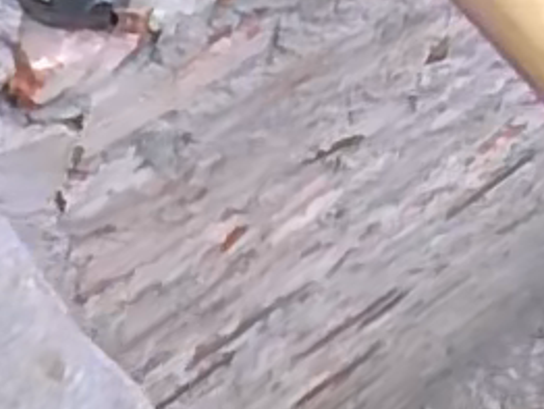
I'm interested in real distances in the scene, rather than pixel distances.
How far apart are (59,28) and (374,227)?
2.937 ft

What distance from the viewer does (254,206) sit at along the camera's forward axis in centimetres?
118.7

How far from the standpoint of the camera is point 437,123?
1.405m

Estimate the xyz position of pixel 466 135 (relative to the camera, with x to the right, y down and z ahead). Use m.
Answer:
(0.243, -0.085, 1.527)

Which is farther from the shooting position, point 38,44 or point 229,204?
point 229,204

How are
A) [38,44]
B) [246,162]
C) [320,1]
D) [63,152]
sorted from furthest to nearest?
[246,162] → [320,1] → [63,152] → [38,44]

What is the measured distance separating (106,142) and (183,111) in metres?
0.072

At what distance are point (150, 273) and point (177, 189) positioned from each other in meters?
0.122

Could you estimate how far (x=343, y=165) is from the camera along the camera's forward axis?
129.3 centimetres

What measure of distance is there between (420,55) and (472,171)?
561 mm

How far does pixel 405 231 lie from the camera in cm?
169.1

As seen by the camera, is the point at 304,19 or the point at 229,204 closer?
the point at 304,19

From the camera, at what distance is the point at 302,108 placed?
3.487 feet

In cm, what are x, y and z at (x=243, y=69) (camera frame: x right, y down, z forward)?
(-2.2, -10.4, 92.9)

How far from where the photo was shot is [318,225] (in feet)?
4.570

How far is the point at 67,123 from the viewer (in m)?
0.804

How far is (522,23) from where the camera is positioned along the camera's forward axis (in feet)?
2.238

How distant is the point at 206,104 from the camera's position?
935 millimetres

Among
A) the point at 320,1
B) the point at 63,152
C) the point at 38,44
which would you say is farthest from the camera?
the point at 320,1

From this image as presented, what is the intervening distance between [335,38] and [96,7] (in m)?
0.313

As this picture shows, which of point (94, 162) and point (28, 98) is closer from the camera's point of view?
point (28, 98)

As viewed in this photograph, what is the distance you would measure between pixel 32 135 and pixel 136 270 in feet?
1.027

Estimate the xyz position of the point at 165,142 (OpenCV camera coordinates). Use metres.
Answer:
(-0.083, -0.048, 0.927)
